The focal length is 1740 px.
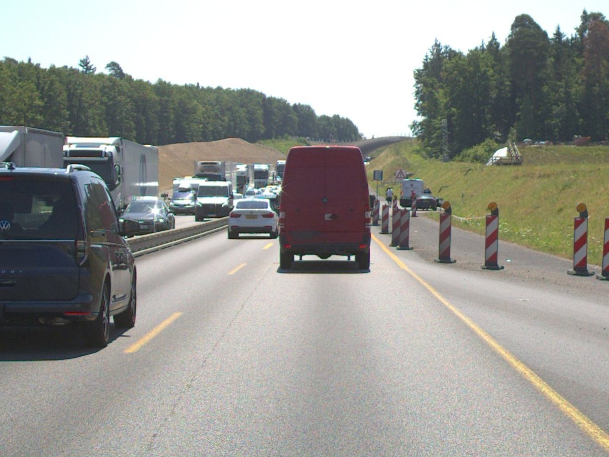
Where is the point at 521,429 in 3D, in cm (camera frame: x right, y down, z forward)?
(143, 132, 1145)

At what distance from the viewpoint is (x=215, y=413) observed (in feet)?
40.5

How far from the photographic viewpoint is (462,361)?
649 inches

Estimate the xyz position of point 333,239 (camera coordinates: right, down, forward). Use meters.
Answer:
(0.60, 0.22, 35.80)

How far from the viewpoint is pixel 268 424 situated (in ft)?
38.6

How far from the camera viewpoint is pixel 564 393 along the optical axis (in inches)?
541

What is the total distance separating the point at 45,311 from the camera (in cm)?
1596

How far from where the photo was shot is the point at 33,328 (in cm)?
1665

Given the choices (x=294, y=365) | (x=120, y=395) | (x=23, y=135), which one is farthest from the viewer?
(x=23, y=135)

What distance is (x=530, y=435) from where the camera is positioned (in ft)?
36.7

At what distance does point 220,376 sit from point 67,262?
6.80 ft

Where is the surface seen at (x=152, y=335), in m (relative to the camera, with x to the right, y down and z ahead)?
(-1.67, 1.17, 19.21)

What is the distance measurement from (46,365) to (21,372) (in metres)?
0.66

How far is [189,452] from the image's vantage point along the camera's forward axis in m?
10.5

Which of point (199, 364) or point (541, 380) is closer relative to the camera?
point (541, 380)

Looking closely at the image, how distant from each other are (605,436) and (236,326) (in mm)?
9371

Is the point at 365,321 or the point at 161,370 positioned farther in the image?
the point at 365,321

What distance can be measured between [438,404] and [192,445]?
8.66ft

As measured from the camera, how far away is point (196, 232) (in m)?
58.9

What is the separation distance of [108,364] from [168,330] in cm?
411

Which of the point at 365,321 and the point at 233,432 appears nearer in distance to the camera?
the point at 233,432

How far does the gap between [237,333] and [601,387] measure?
20.1 ft

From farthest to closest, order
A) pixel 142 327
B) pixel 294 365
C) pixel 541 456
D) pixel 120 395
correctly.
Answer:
pixel 142 327, pixel 294 365, pixel 120 395, pixel 541 456
